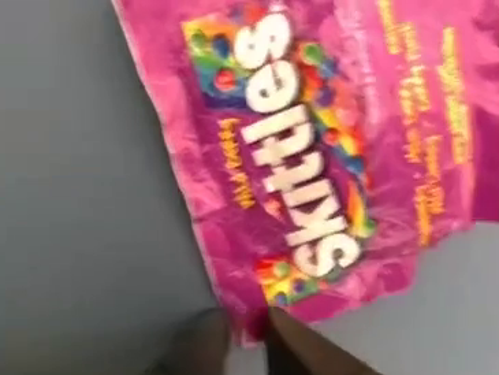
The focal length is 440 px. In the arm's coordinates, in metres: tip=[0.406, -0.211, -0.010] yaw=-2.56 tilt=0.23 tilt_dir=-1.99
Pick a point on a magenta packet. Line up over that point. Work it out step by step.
Magenta packet: pixel (246, 318)
Going straight down, the gripper lands at: (249, 323)
Gap right in the picture ≈ -0.003 m
Gap up in the picture ≈ 0.006 m
Picture right, in the arm's axes = (cos(yaw), sin(yaw)) = (cos(-2.56), sin(-2.56)) = (-0.836, -0.549)
Picture up, in the arm's axes = (-sin(yaw), cos(yaw)) = (0.549, -0.836)
Move = gap right × picture right + gap up × picture up = -0.003 × (-0.836, -0.549) + 0.006 × (0.549, -0.836) = (0.006, -0.003) m
New position = tip + move = (0.406, -0.211) + (0.006, -0.003) = (0.412, -0.214) m
Length of the move = √(0.006² + (-0.003)²) = 0.007 m
Lined up to begin with (within 0.02 m)? 0.007 < 0.02, so yes
